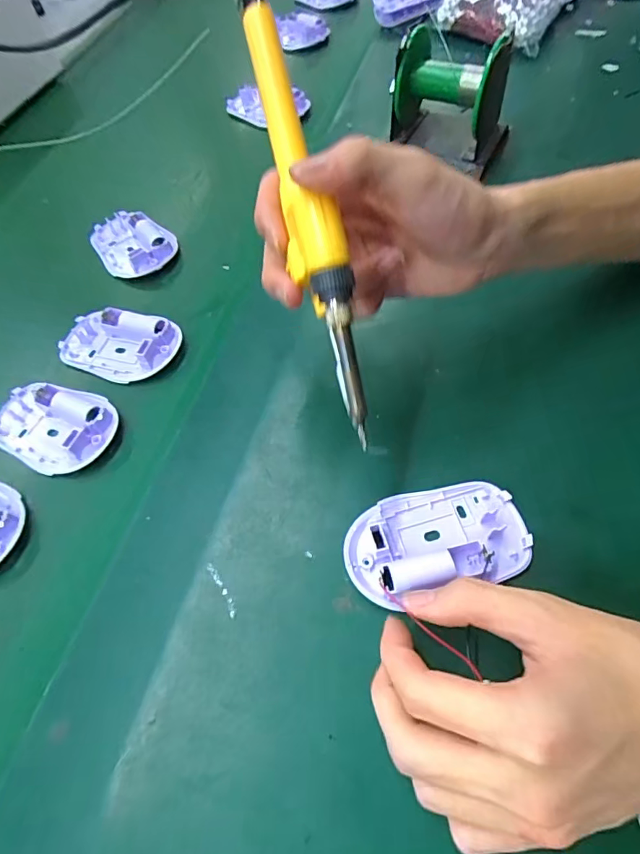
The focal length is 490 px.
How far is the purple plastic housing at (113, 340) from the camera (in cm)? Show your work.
Endpoints: (65, 336), (176, 357)
Actual size ≈ 8.2 cm
Size in pixels = sqrt((176 - 65)^2 + (357 - 336)^2) = 113 px
Depth = focal length * actual size / size in pixels = 490 * 8.2 / 113 = 35.6 cm
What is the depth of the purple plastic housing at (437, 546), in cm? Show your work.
Endpoints: (345, 567), (522, 519)
Actual size ≈ 9.8 cm
Size in pixels = sqrt((522 - 345)^2 + (567 - 519)^2) = 183 px
Depth = focal length * actual size / size in pixels = 490 * 9.8 / 183 = 26.2 cm
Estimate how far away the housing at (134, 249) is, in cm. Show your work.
Endpoints: (90, 244), (178, 244)
Actual size ≈ 7.6 cm
Size in pixels = 178 - 90 = 88 px
Depth = focal length * actual size / size in pixels = 490 * 7.6 / 88 = 42.3 cm
